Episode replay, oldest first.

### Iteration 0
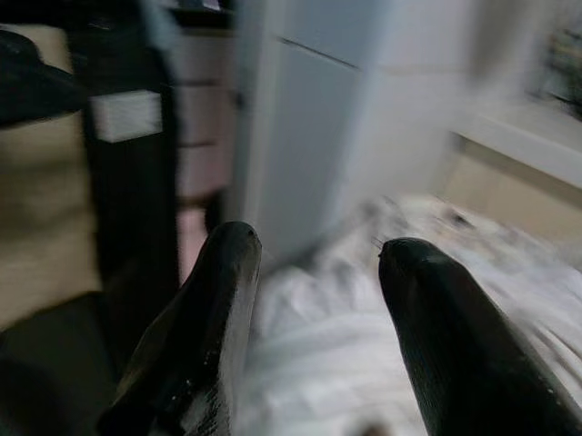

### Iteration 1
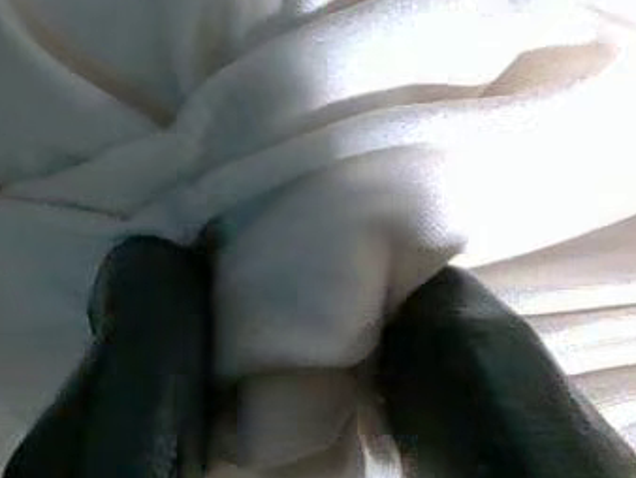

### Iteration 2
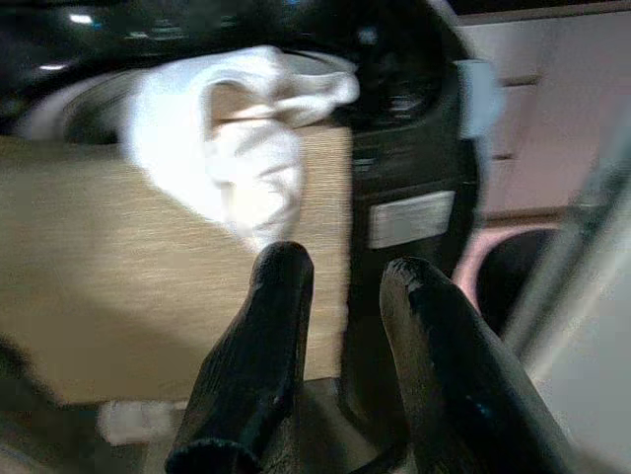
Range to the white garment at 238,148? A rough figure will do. 0.28 meters
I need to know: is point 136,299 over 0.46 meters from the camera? no
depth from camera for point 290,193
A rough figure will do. 0.30 meters
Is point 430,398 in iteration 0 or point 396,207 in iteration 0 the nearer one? point 430,398 in iteration 0
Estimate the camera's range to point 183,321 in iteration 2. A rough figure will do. 0.38 meters
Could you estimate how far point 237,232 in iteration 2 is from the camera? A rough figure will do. 0.32 meters
